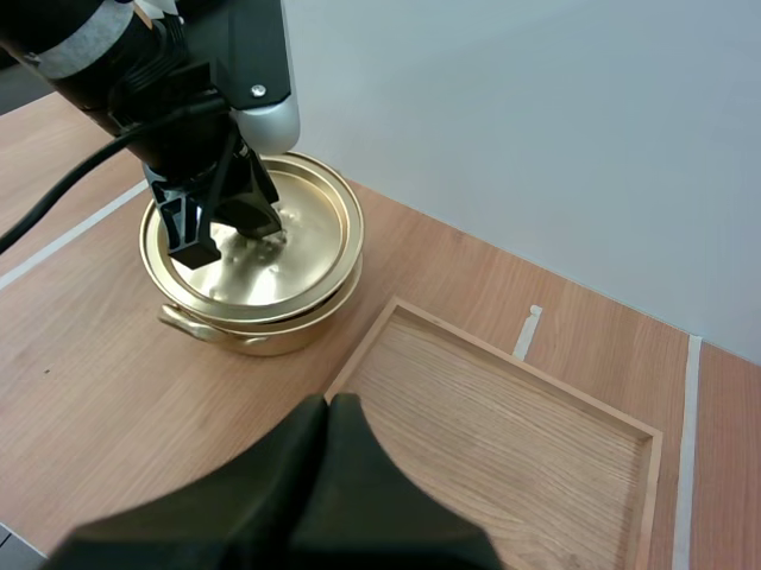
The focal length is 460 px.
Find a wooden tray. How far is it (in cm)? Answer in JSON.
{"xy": [538, 462], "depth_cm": 36.9}
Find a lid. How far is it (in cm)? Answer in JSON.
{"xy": [268, 279], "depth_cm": 34.6}
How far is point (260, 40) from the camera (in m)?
0.210
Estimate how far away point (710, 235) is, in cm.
40.3
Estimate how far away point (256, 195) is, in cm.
29.8
